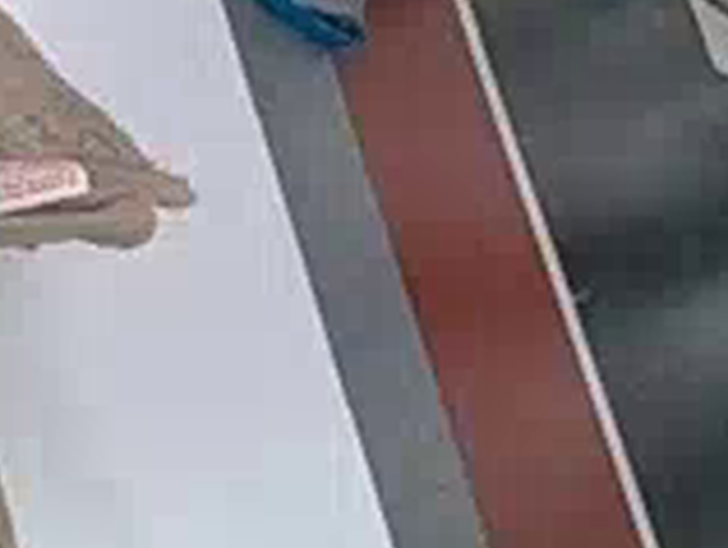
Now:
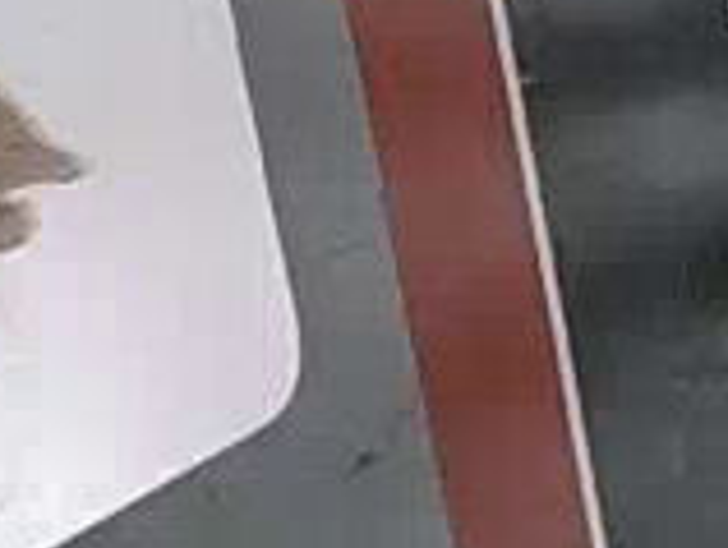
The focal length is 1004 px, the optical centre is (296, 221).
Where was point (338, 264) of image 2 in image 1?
[416, 511]
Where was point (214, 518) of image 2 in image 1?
out of view
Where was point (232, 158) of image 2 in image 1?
[355, 512]
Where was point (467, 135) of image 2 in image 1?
[528, 358]
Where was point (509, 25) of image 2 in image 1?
[551, 240]
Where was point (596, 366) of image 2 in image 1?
out of view
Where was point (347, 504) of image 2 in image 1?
out of view
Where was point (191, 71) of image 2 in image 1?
[307, 430]
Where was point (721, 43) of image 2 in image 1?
out of view
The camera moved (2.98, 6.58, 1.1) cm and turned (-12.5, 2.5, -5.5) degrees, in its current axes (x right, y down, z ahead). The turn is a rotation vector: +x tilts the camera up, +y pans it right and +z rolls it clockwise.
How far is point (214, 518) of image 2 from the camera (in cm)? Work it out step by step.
Match in image 1: out of view, so can't triangulate
Depth by eye: about 177.4 cm
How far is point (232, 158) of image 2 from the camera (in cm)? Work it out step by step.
Match in image 1: (355, 512)
Lens distortion: small
With the camera's turn undone = (355, 512) rotated by (12.5, -2.5, 5.5) degrees = (293, 287)
Disparity in y = 287 - 158 = 129 px
Pixels from centre = 287 - 221 = 66 px
Depth = (focal length * move down - pixels from centre * move ahead) / disparity = (1004 * 6.58 - 66 * 1.1) / 129 = (6606.32 - 72.6) / 129 = 6533.72 / 129 = 50.6 cm
